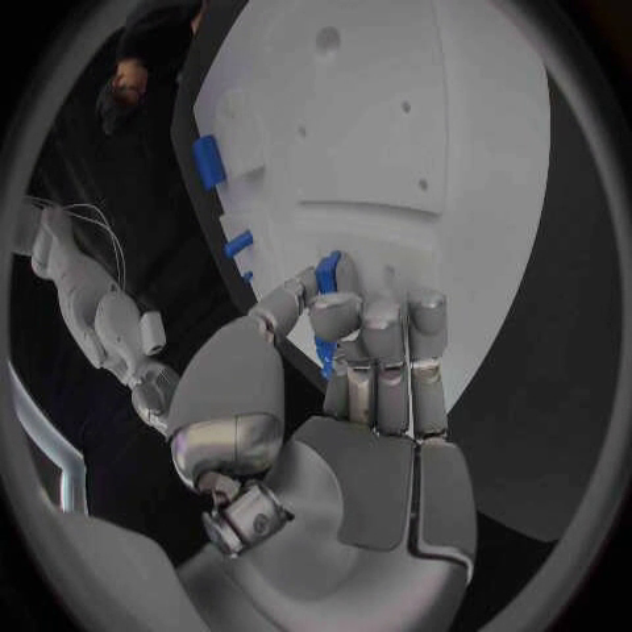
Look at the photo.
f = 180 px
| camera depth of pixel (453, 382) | 12 centimeters |
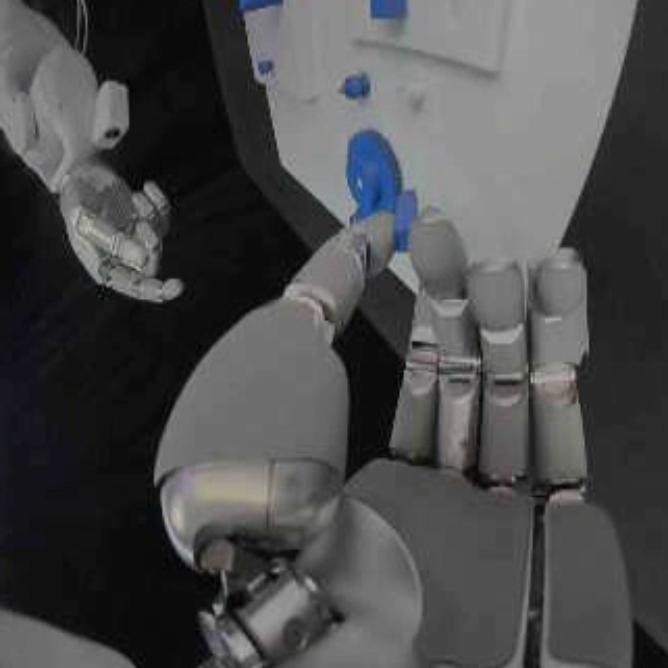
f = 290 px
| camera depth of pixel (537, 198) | 11 centimeters |
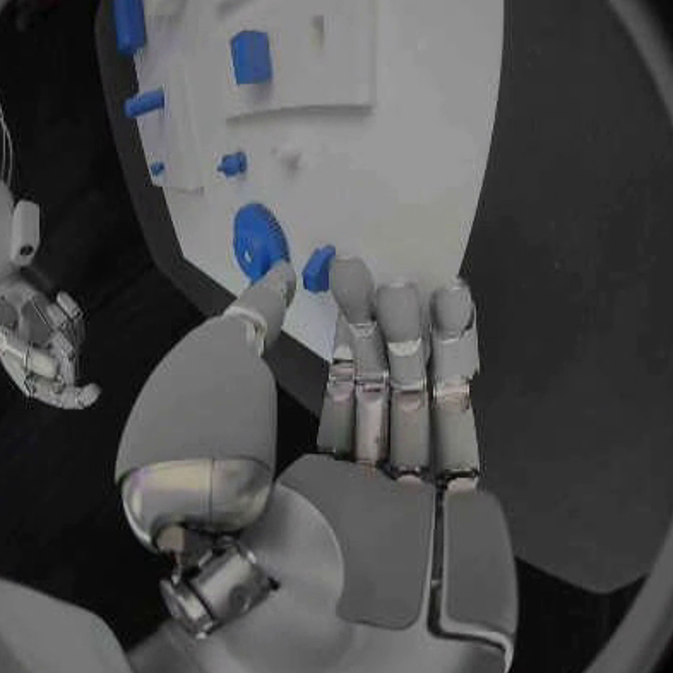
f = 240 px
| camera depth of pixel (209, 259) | 26 centimeters |
